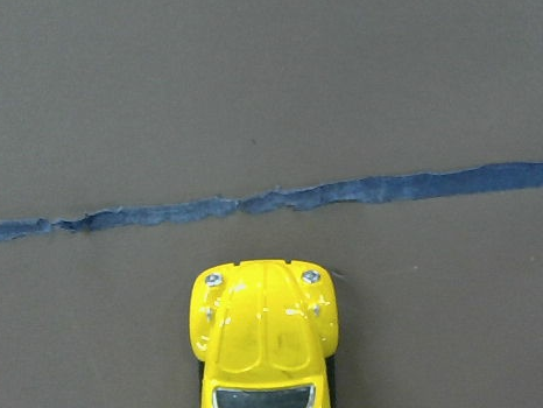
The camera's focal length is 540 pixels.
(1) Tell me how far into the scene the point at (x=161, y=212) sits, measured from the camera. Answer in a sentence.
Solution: Seen from the camera, the point at (x=161, y=212) lies at a depth of 7.7 inches.
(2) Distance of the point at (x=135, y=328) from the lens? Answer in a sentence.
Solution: Measured from the camera, the point at (x=135, y=328) is 7.7 inches away.
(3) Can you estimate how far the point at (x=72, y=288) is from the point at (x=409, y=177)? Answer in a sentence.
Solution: The Euclidean distance from the point at (x=409, y=177) to the point at (x=72, y=288) measures 5.0 inches.
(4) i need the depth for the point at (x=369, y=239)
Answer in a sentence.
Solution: The point at (x=369, y=239) sits 7.6 inches from the camera.
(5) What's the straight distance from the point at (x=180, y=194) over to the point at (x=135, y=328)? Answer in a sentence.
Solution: distance from the point at (x=180, y=194) to the point at (x=135, y=328) is roughly 2.0 inches
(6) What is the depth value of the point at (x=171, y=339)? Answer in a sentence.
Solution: The estimated depth of the point at (x=171, y=339) from the camera is 7.7 inches.
